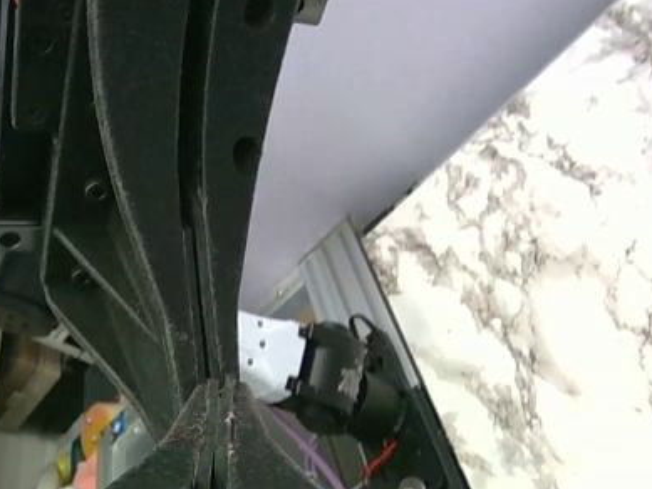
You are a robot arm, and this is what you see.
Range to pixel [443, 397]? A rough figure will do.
62 centimetres
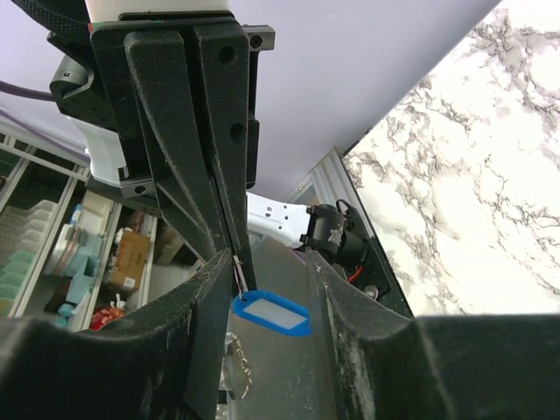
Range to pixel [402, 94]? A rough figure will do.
74 centimetres
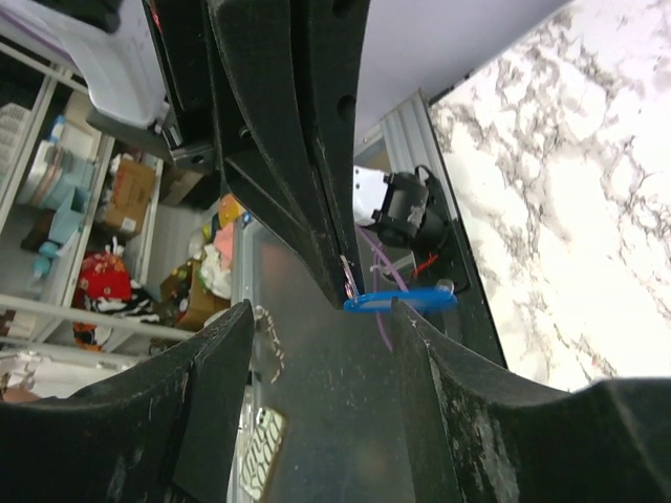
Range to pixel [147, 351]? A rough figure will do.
223 centimetres
